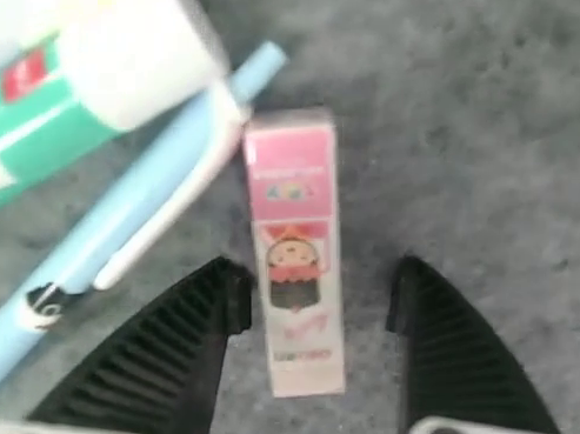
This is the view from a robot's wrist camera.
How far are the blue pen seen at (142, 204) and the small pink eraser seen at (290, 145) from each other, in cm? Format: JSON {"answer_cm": 3.3}
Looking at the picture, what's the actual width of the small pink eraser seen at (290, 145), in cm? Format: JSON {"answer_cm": 1.7}
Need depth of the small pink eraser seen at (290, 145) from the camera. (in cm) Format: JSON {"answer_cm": 10.1}
